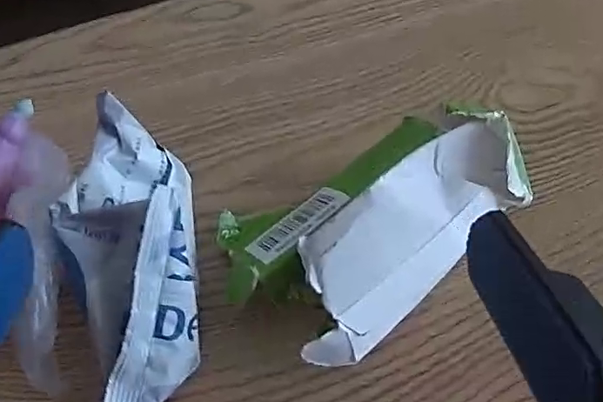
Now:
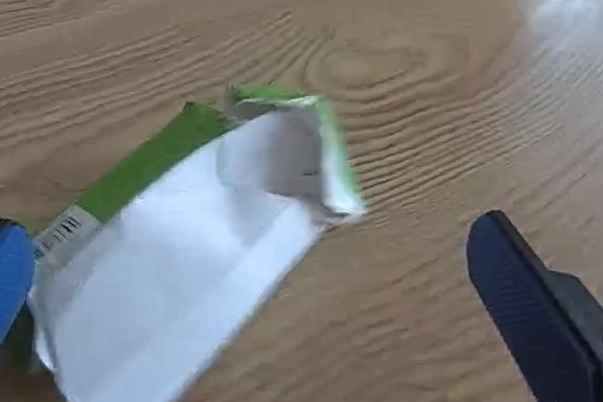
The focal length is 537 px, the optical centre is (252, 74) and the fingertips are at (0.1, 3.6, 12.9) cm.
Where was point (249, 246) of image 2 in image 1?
[455, 217]
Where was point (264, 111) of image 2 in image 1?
[466, 121]
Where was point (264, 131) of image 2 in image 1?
[466, 136]
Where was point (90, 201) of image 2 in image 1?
[338, 183]
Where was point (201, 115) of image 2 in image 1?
[419, 124]
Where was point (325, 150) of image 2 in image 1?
[509, 150]
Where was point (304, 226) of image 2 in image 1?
[493, 206]
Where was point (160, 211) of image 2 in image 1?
[395, 188]
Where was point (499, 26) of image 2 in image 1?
out of view
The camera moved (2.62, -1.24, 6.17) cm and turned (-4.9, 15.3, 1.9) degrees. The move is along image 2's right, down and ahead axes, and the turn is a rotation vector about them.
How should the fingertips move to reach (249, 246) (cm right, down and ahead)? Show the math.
Match in image 1: (455, 217)
Lens distortion: large, but it has little effect on this depth
Corrected for the turn = (455, 217) rotated by (4.9, -15.3, -1.9) degrees = (304, 158)
Parallax in y = 158 - 246 = -88 px
Pixels from centre = 158 - 74 = 84 px
Depth = (focal length · move down - pixels from centre · move ahead) / parallax = (537 · (-1.24) - 84 · 6.17) / (-88) = (-665.88 - 518.28) / (-88) = -1184.16 / (-88) = 13.5 cm
Right of the camera ≈ -0.1 cm
Down from the camera ≈ 4.5 cm
Offset = (right, down, depth) - fingertips = (-0.1, 4.5, 13.5) - (0.1, 3.6, 12.9) = (-0.2, 0.9, 0.6) cm
Would closing now pinch that exact spot? yes
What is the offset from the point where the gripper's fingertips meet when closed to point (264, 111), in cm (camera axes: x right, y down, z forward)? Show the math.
Match in image 1: (466, 121)
Lens distortion: too large to triangulate
Depth ≈ 15.8 cm
Right of the camera = (x - centre x) · depth / focal length = (264 - 252) · 15.8 / 537 = 0.4 cm
Down from the camera = (y - centre y) · depth / focal length = (111 - 74) · 15.8 / 537 = 1.1 cm
Offset = (right, down, depth) - fingertips = (0.4, 1.1, 15.8) - (0.1, 3.6, 12.9) = (0.3, -2.5, 2.9) cm
Would closing now pinch that exact spot? no
